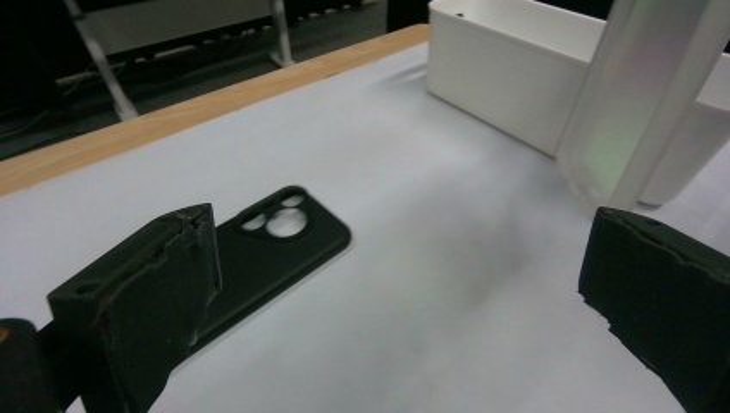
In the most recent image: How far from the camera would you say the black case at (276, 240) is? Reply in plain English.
Seen from the camera, the black case at (276, 240) lies at a depth of 26.4cm.
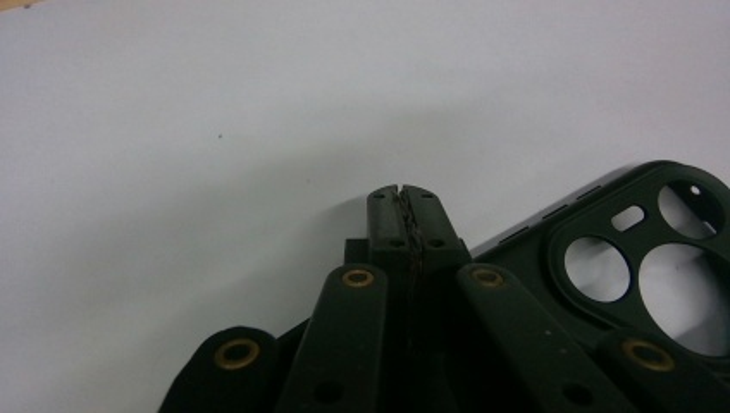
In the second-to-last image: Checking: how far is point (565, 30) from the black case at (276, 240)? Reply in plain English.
The segment joining point (565, 30) and the black case at (276, 240) has a length of 34.5cm.
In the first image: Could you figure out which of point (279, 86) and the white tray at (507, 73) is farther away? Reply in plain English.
Ranking point (279, 86) and the white tray at (507, 73) by depth, the farther comes out as point (279, 86).
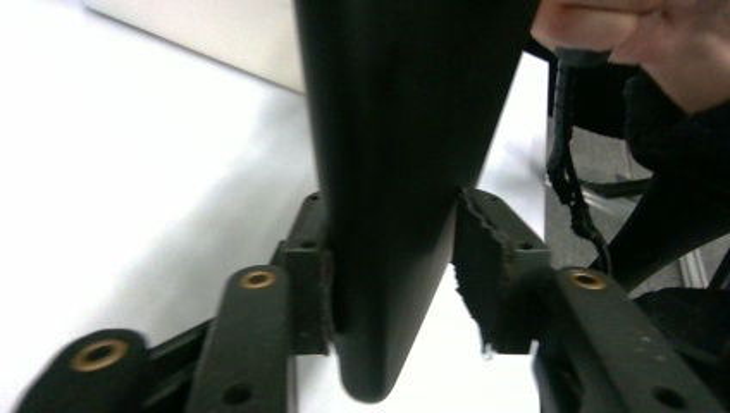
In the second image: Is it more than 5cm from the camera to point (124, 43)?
yes
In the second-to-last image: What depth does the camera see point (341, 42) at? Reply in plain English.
The camera sees point (341, 42) at a depth of 13.6cm.
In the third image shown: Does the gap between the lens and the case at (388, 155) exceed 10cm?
no
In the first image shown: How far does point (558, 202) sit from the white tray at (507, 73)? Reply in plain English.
The white tray at (507, 73) and point (558, 202) are 12.5cm apart.
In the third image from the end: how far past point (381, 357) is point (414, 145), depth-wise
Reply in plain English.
The range offset of point (414, 145) beyond point (381, 357) is 14.6cm.
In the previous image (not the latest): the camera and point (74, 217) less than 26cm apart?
yes
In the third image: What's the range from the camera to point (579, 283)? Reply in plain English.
Along the camera's viewing axis, point (579, 283) is 6.9cm out.
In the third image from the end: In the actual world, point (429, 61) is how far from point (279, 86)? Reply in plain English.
Point (279, 86) lies at a distance from point (429, 61) of about 19.8cm.
